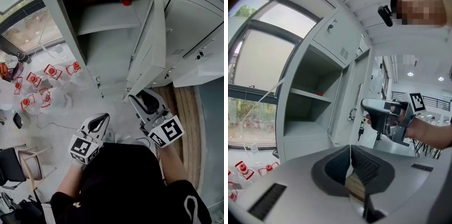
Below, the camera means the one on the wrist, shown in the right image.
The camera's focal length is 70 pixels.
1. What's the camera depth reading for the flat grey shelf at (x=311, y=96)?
Around 12.7 inches.
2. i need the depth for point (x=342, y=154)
Around 3.3 inches.
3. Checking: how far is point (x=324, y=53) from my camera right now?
11.0 inches, roughly.
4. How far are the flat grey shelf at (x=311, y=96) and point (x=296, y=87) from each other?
About 14.2 inches, straight-line.
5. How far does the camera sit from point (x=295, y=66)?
I'd say 8.6 inches.
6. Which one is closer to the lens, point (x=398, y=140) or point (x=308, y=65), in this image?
Should be point (x=398, y=140).
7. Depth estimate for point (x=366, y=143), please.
It's roughly 36.6 inches from the lens.
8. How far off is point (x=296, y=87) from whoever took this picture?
21.5 inches or so.
